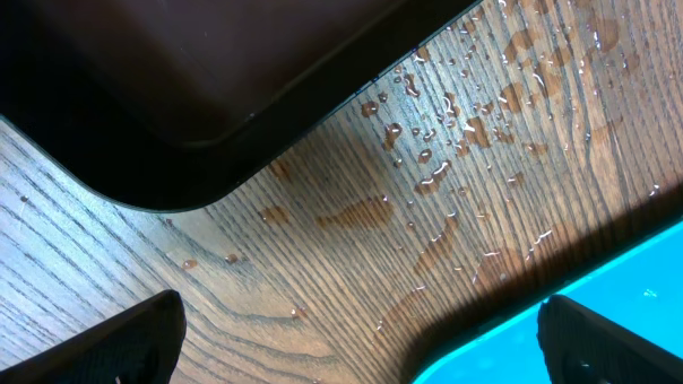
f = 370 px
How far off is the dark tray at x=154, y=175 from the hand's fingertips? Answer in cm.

7.1 cm

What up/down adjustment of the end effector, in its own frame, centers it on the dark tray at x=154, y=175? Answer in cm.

2.7 cm up

